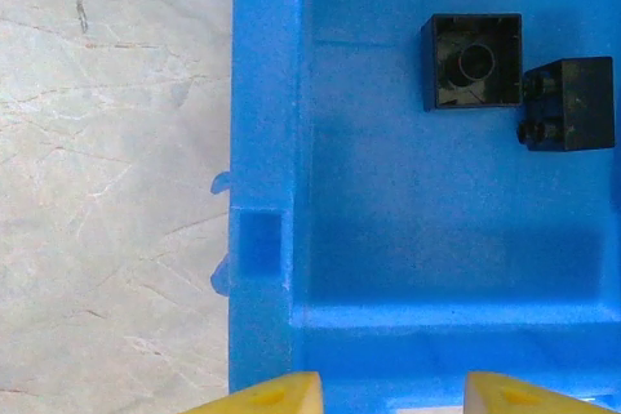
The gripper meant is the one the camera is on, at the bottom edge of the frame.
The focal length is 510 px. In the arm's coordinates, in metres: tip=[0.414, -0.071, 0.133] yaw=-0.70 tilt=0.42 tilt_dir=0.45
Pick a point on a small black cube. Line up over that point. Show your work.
Small black cube: pixel (470, 52)
Where the gripper would land: (341, 279)
Gap right in the picture ~ 0.044 m
Gap up in the picture ~ 0.083 m
Picture right, in the arm's axes = (cos(yaw), sin(yaw)) = (cos(-0.70), sin(-0.70)) = (0.765, -0.644)
Picture up, in the arm's axes = (-sin(yaw), cos(yaw)) = (0.644, 0.765)
Move = gap right * picture right + gap up * picture up = 0.044 * (0.765, -0.644) + 0.083 * (0.644, 0.765) = (0.087, 0.035) m
New position = tip + move = (0.414, -0.071) + (0.087, 0.035) = (0.501, -0.036) m
Length of the move = sqrt(0.087**2 + 0.035**2) = 0.094 m
Lined up already (within 0.02 m)? 0.094 >= 0.02, so no
